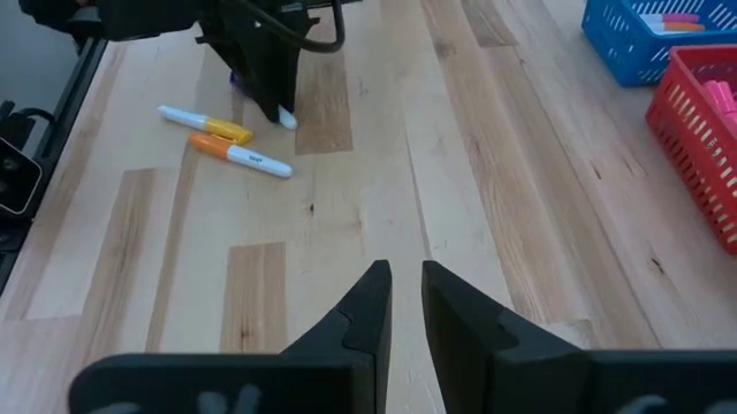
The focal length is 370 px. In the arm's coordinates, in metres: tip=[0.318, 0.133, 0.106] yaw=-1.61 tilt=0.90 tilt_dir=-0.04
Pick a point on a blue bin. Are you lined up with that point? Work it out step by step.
Blue bin: at (633, 50)
Spot straight below the gripper: (387, 352)
Gap right in the image ≈ 0.202 m
Gap up in the image ≈ 0.224 m
Image right, in the arm's axes = (cos(yaw), sin(yaw)) = (cos(-1.61), sin(-1.61)) = (-0.039, -0.999)
Image up, in the arm's axes = (-sin(yaw), cos(yaw)) = (0.999, -0.039)
Move = gap right * image right + gap up * image up = 0.202 * (-0.039, -0.999) + 0.224 * (0.999, -0.039) = (0.216, -0.211) m
Target = tip + move = (0.318, 0.133) + (0.216, -0.211) = (0.534, -0.078) m
Length of the move = sqrt(0.216^2 + (-0.211)^2) = 0.302 m
Lined up (within 0.02 m)? 0.302 >= 0.02, so no
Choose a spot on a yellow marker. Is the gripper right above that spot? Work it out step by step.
Yellow marker: at (219, 127)
Spot straight below the gripper: (387, 352)
Gap right in the image ≈ -0.129 m
Gap up in the image ≈ 0.165 m
Image right, in the arm's axes = (cos(yaw), sin(yaw)) = (cos(-1.61), sin(-1.61)) = (-0.039, -0.999)
Image up, in the arm's axes = (-sin(yaw), cos(yaw)) = (0.999, -0.039)
Move = gap right * image right + gap up * image up = -0.129 * (-0.039, -0.999) + 0.165 * (0.999, -0.039) = (0.170, 0.122) m
Target = tip + move = (0.318, 0.133) + (0.170, 0.122) = (0.488, 0.255) m
Length of the move = sqrt(0.170^2 + 0.122^2) = 0.209 m
Lined up (within 0.02 m)? 0.209 >= 0.02, so no
